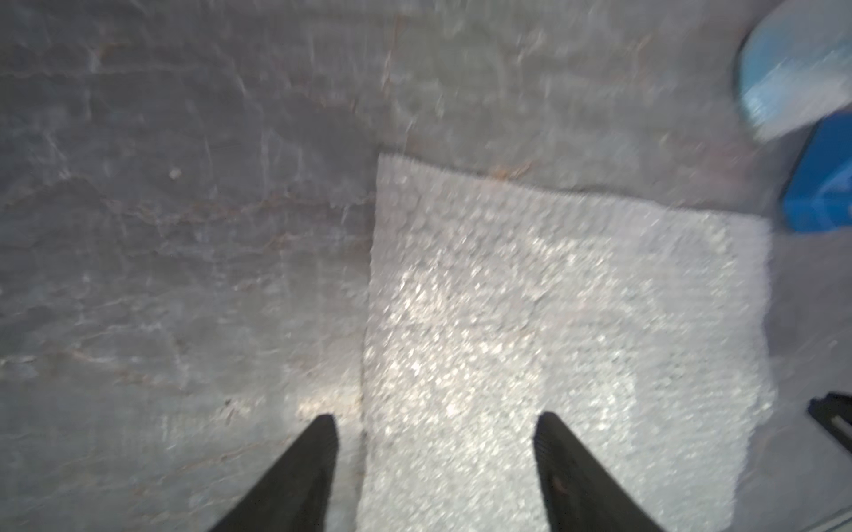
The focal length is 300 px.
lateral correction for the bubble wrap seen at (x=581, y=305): right
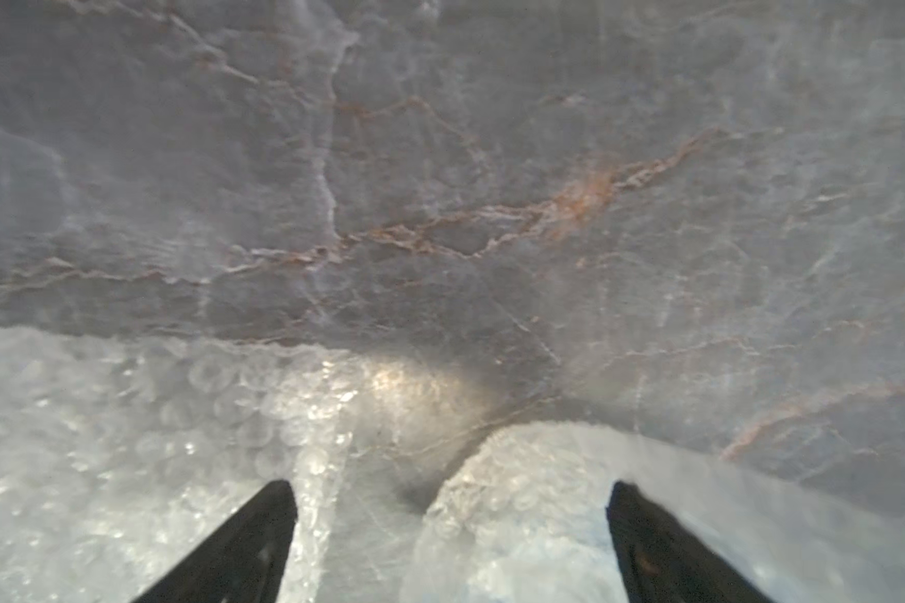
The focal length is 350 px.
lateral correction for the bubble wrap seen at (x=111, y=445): left
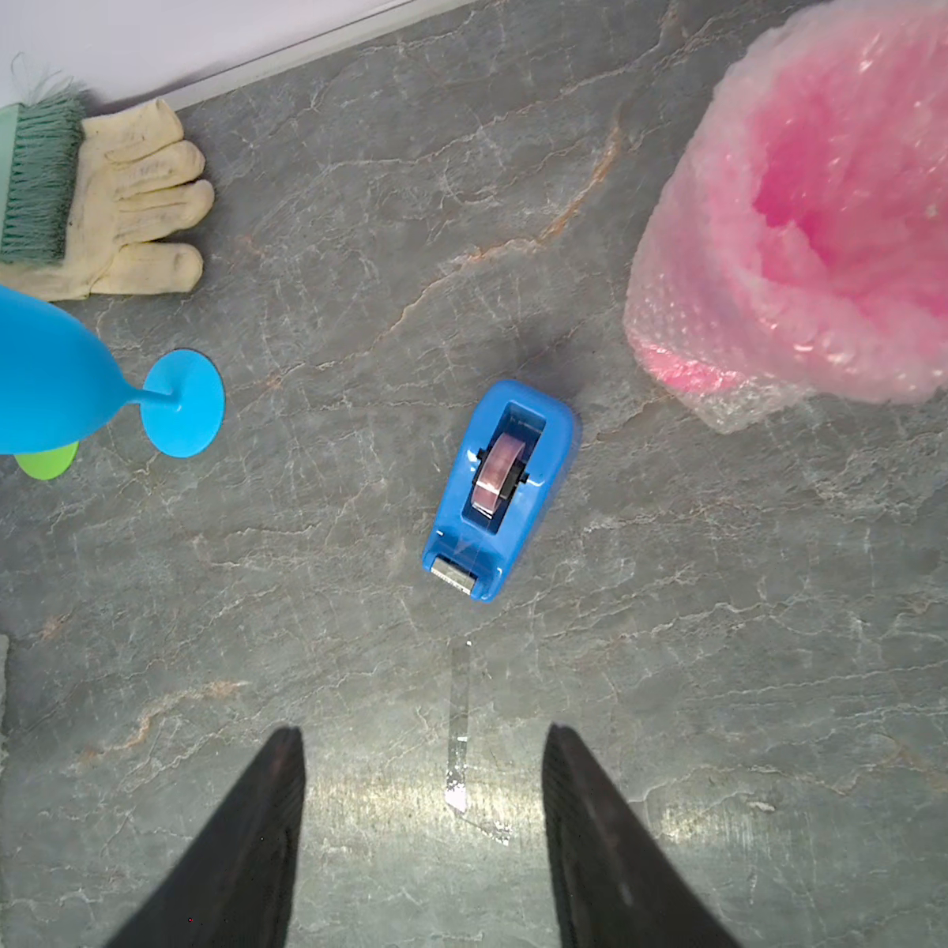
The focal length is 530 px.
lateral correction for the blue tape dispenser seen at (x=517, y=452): right
